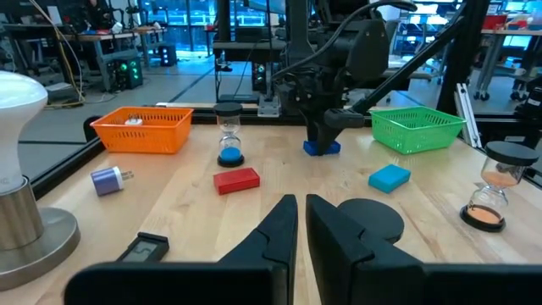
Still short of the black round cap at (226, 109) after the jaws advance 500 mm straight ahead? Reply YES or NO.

NO

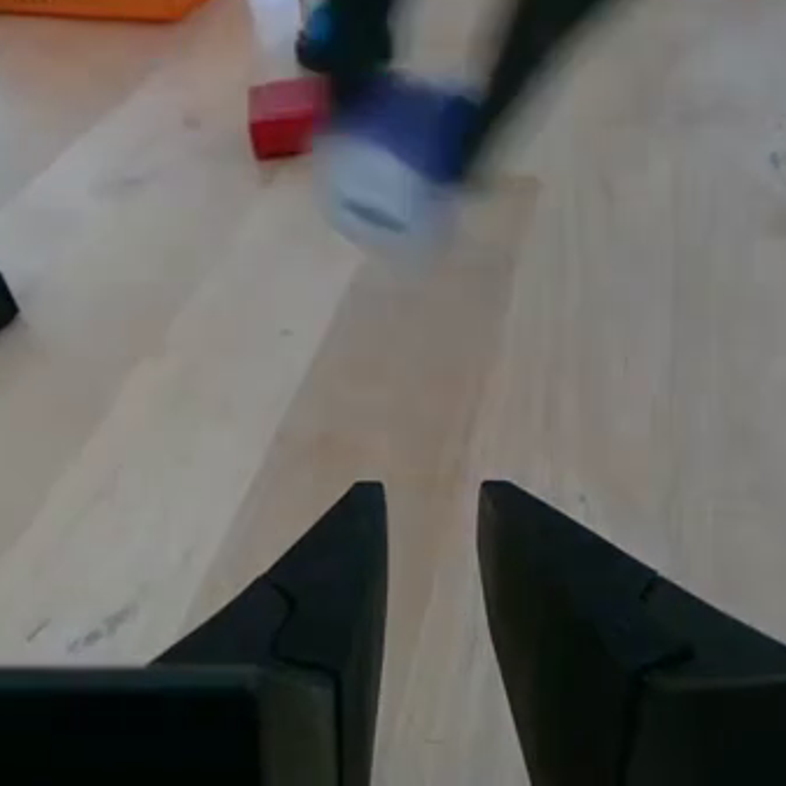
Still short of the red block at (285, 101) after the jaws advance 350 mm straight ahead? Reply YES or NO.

NO

